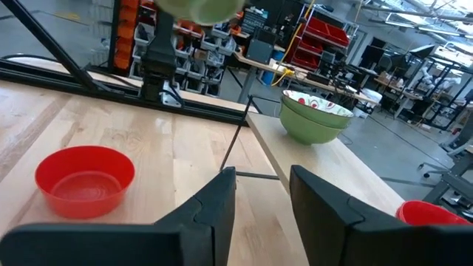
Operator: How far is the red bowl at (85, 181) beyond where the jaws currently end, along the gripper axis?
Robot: Roughly 8.7 inches ahead of the tips.
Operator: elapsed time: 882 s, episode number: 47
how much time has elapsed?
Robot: 882 seconds
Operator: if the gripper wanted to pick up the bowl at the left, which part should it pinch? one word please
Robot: rim
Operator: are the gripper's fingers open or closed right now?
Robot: the two black fingers are open with a gap between them.
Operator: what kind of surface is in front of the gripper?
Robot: it's a light wooden tabletop with visible grain.
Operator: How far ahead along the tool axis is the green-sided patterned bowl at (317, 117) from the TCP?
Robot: 8.9 inches or so.
